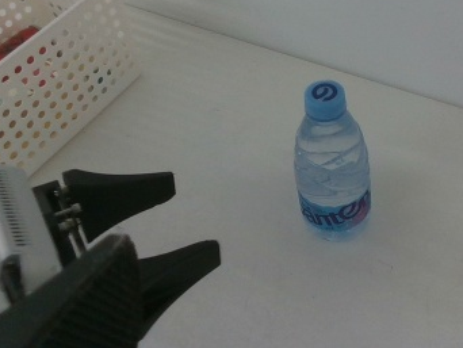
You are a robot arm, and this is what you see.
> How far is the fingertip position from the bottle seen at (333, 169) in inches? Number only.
14.6
